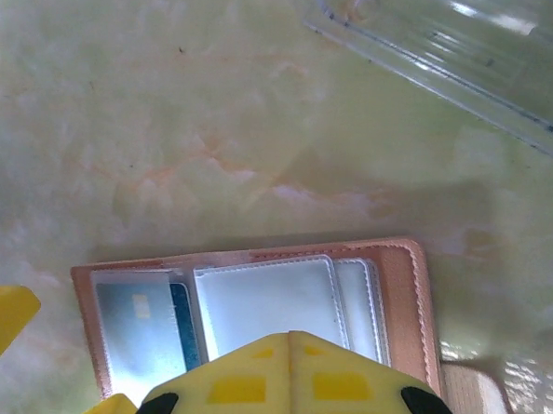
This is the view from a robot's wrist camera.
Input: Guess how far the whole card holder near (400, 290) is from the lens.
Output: About 11.4 cm
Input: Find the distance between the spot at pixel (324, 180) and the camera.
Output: About 12.1 cm
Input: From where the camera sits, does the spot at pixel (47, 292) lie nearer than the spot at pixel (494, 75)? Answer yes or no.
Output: No
